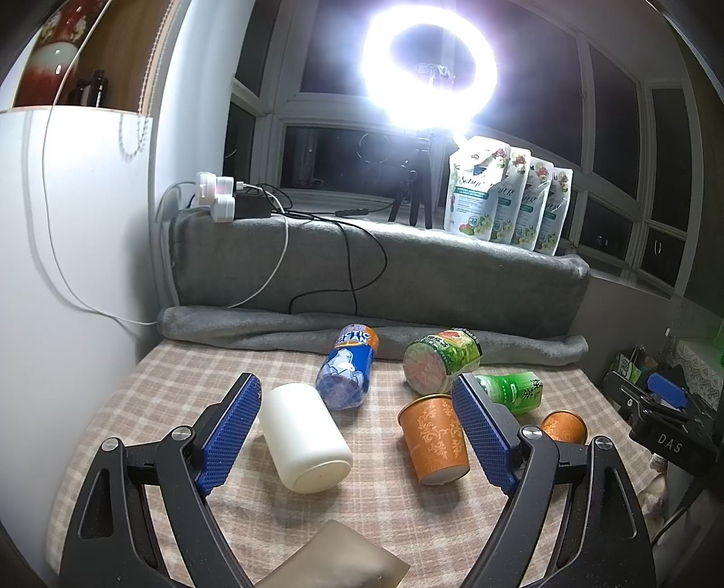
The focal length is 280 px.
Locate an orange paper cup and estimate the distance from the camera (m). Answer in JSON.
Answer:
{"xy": [435, 444], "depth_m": 0.233}

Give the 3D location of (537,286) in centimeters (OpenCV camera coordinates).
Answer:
(34.0, -2.6, 44.7)

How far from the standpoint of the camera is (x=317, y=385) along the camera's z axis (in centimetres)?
32.2

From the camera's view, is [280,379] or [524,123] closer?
[280,379]

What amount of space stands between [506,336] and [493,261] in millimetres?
136

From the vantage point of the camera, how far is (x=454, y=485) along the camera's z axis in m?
0.235

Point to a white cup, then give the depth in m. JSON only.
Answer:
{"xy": [304, 435], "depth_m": 0.215}

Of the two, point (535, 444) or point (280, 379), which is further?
point (280, 379)

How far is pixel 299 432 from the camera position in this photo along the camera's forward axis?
217 mm

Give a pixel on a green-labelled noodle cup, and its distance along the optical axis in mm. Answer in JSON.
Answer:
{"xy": [441, 362], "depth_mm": 329}

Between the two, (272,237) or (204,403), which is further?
(272,237)

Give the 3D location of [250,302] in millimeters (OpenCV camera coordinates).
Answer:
(-181, 4, 449)

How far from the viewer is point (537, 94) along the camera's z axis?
2.861 feet

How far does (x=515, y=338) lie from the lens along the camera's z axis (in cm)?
44.2

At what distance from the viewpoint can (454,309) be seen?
1.515ft

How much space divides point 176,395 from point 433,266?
0.425 meters

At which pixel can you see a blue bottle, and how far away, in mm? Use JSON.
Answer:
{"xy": [346, 371], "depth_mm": 311}

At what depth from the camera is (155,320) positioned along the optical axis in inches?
17.29

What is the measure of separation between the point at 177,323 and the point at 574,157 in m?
1.769

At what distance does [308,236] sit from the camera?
408 mm

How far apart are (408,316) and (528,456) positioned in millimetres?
406
